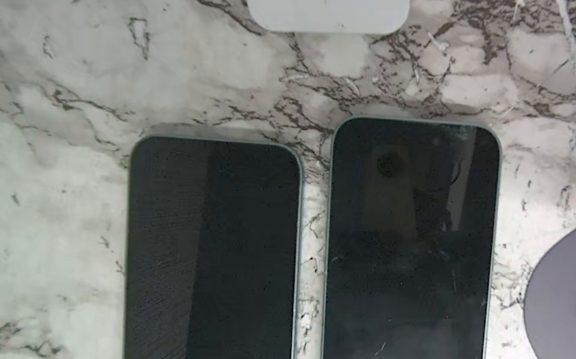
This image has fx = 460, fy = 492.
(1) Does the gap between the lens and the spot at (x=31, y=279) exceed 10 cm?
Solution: yes
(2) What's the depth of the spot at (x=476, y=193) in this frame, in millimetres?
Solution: 179 mm
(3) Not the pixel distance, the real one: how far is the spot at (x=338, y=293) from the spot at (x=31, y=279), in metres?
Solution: 0.130 m
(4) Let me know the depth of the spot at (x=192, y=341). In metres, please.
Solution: 0.204 m
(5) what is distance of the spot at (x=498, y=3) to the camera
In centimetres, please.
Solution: 18.3 cm
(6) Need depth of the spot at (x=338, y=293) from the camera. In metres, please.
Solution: 0.195 m
